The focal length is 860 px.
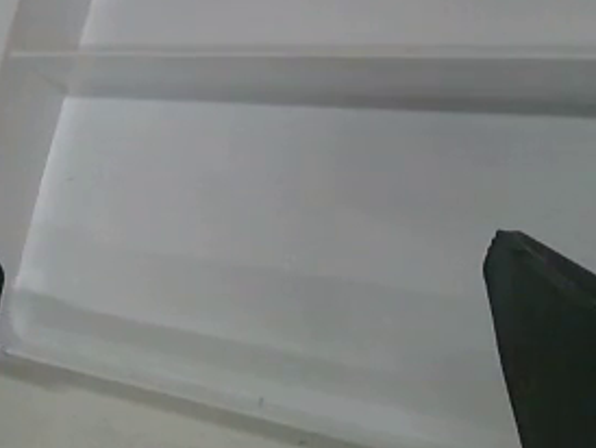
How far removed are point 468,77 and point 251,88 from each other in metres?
0.080

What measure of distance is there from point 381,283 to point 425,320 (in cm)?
1.7

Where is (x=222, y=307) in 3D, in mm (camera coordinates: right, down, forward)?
(-24, 27, 280)

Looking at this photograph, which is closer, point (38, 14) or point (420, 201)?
point (420, 201)

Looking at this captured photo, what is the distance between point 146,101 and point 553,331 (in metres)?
0.225

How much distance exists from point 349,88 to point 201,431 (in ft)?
0.388

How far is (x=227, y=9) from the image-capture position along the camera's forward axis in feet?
1.009

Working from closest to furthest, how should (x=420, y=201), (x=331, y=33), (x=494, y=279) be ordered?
(x=494, y=279) → (x=420, y=201) → (x=331, y=33)

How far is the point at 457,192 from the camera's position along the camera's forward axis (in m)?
0.253

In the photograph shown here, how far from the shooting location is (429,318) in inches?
9.77

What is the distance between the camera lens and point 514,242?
0.138 m

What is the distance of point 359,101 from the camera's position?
0.899ft

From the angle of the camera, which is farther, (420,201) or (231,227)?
(231,227)

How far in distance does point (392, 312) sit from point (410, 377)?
1.9 cm

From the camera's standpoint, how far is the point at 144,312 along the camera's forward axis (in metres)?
0.293

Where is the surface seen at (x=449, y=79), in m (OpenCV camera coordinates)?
(0.044, -0.042, 0.249)

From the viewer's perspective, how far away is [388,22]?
27.6 centimetres

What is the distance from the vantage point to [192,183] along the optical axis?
296 mm

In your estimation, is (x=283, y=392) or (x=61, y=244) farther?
(x=61, y=244)

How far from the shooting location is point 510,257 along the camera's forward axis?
0.447 feet

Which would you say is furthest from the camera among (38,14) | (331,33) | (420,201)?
(38,14)

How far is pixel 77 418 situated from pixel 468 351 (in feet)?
0.459

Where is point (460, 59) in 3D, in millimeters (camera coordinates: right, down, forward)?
(45, -46, 237)
